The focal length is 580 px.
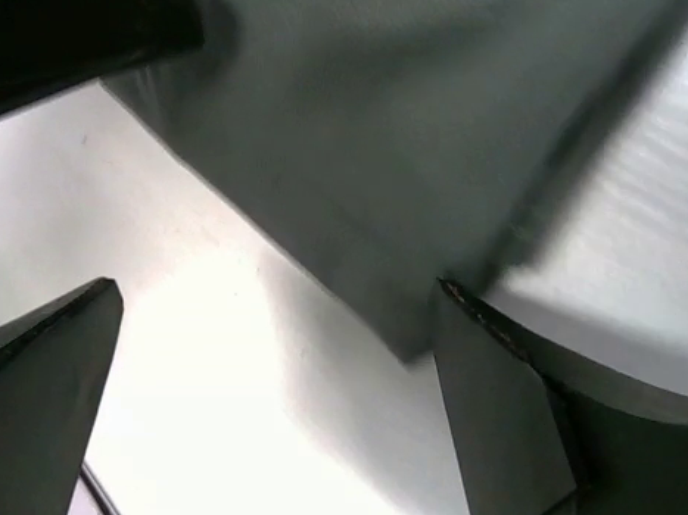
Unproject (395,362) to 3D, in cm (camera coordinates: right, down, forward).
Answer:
(1.6, 3.2, 18.2)

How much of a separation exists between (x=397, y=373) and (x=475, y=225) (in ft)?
0.182

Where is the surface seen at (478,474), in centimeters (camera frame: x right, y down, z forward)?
(2.6, 4.2, 11.7)

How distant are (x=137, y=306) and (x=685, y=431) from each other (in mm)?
255

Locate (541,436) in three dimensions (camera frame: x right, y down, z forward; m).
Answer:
(0.029, 0.026, 0.088)

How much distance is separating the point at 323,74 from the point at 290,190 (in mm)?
41

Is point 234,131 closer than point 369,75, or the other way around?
point 369,75

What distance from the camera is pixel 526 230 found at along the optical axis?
0.147m

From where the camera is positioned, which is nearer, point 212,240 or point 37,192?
point 212,240

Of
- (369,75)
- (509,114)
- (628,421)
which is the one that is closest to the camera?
(628,421)

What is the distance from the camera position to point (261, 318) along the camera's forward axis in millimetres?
218

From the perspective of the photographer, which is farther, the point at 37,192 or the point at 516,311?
the point at 37,192

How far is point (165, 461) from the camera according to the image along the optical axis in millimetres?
289

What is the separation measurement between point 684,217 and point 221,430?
0.640 feet

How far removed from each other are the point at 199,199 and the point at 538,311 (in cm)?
13.7

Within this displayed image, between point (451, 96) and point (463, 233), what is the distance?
0.119 ft

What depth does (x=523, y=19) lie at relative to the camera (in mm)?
135

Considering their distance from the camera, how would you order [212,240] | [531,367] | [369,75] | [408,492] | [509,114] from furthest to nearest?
[212,240], [408,492], [369,75], [509,114], [531,367]

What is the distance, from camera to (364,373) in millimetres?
191

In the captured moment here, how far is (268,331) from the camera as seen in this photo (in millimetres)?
217

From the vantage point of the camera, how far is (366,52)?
0.161 m

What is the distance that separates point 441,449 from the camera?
178 millimetres

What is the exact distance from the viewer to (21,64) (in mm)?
118
